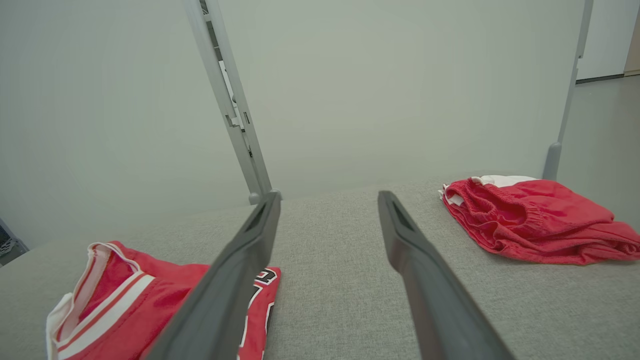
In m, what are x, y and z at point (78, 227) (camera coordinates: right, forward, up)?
(-0.893, 0.881, -0.175)

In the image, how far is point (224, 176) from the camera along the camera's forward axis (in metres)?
0.805

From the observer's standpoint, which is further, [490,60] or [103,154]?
[103,154]

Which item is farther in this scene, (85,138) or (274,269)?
(85,138)

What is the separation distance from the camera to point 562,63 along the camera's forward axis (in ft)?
2.203

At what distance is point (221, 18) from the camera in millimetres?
619

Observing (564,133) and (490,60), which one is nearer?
(490,60)

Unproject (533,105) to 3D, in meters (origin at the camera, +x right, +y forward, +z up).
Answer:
(0.646, 0.721, 0.226)

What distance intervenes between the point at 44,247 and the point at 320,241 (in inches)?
23.85

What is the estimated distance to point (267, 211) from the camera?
97 mm

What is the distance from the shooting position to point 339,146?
30.13 inches

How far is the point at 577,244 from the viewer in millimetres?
236

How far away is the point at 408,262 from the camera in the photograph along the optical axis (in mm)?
80

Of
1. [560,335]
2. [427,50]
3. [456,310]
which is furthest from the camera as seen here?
[427,50]

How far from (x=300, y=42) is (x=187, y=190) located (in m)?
0.587

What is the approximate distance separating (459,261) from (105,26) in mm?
942

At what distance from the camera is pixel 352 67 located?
2.205ft

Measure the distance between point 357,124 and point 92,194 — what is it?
925 mm

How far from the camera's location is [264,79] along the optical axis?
26.88 inches

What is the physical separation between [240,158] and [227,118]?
0.128 metres

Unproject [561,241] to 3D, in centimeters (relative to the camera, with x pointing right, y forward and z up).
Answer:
(24.9, 24.5, -6.3)

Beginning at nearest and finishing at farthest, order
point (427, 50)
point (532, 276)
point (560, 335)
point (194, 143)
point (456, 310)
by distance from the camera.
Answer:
point (456, 310)
point (560, 335)
point (532, 276)
point (427, 50)
point (194, 143)

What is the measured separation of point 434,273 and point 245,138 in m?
0.751
